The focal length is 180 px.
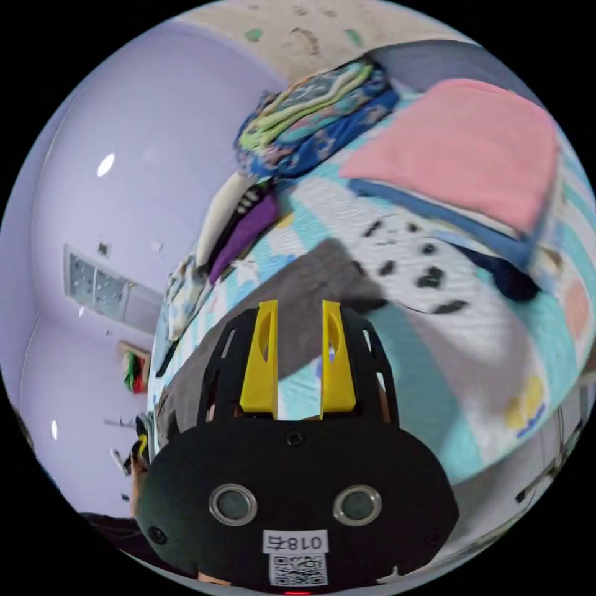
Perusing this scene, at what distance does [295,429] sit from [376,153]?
0.331m

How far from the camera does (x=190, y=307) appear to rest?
70.7 centimetres

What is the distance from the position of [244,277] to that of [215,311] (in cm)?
18.4

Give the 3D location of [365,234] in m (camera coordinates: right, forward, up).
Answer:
(0.127, 0.296, 0.128)

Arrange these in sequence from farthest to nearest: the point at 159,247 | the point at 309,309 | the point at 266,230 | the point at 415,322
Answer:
the point at 159,247 > the point at 266,230 > the point at 309,309 > the point at 415,322

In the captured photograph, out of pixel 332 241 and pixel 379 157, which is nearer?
pixel 379 157

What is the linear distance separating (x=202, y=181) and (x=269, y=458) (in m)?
1.820

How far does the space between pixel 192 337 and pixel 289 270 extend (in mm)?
601

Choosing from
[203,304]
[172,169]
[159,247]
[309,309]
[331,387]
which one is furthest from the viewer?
[159,247]

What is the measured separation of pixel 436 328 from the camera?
0.528ft

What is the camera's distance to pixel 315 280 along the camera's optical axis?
0.299m

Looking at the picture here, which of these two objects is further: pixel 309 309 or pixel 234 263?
pixel 234 263

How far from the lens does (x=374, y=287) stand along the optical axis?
0.782ft

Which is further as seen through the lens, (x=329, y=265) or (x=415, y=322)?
(x=329, y=265)

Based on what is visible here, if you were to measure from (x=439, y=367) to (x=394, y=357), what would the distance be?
0.055 m

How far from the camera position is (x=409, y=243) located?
0.234 metres

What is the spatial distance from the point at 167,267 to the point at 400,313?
2.146 metres

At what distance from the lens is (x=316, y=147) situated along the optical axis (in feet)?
1.524

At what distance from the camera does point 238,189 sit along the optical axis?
1.519ft

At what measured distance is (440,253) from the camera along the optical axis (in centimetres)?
19.2

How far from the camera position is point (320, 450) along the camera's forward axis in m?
0.041

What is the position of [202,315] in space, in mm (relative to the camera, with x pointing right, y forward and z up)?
(-392, 678, -49)

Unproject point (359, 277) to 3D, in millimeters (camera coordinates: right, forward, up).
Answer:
(94, 251, 39)
